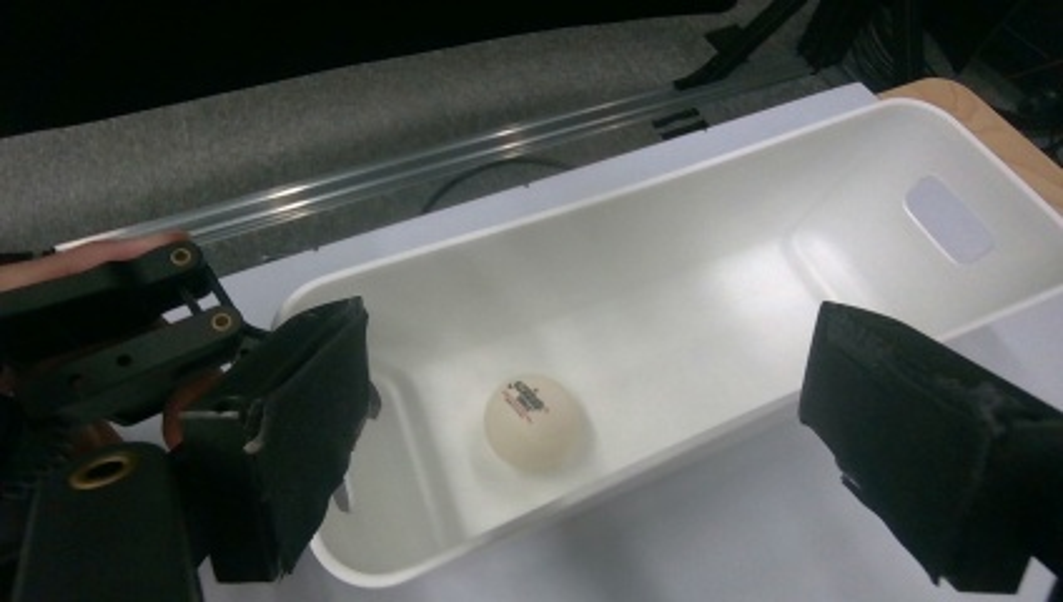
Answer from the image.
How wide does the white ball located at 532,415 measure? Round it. around 4 centimetres
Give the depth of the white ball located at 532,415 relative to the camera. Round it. around 26 centimetres
